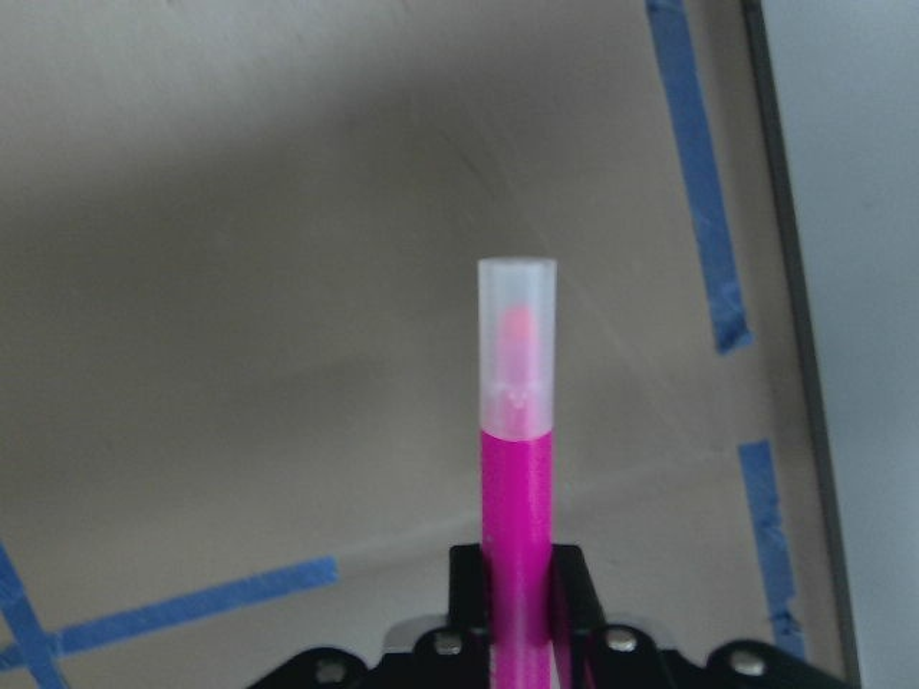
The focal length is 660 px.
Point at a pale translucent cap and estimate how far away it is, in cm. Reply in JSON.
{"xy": [514, 286], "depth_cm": 13.8}
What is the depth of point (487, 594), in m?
0.139
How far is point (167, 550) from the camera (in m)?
0.206
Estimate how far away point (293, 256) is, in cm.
18.7
